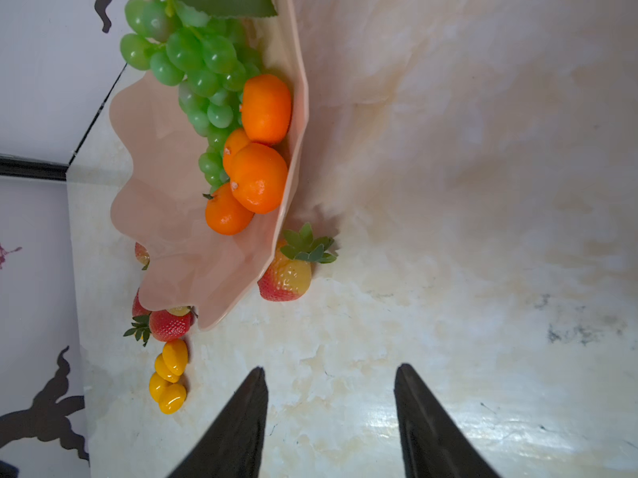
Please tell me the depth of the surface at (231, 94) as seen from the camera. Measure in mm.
About 201 mm.
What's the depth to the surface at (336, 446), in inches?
About 7.8 in.
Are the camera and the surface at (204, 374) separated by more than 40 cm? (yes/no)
No.
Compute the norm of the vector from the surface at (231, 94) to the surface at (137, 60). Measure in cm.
About 5.9 cm.
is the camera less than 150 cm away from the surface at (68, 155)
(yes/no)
Yes.
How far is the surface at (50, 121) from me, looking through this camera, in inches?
About 22.2 in.
